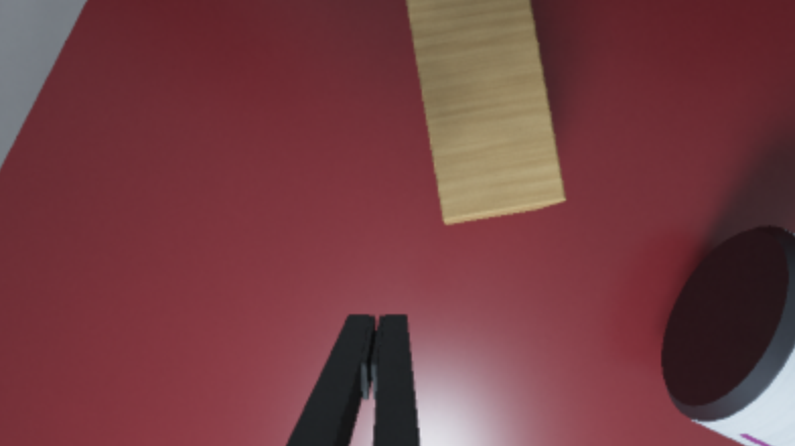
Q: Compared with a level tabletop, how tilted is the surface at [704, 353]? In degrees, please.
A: 90
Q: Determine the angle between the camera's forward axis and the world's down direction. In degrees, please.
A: 7
